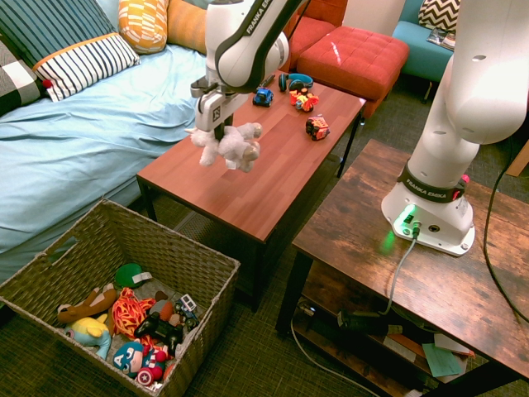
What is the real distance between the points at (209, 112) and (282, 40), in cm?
20.9
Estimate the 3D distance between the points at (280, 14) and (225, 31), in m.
0.16
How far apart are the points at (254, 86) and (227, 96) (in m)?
0.16
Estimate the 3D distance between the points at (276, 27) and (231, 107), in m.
0.29
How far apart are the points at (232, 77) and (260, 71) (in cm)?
5.3
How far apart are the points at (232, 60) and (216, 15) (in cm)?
12.6
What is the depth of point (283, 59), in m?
0.66
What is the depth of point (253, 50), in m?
0.56
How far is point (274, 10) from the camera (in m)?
0.52
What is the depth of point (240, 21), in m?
0.64
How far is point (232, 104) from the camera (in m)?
0.79
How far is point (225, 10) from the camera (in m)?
0.62
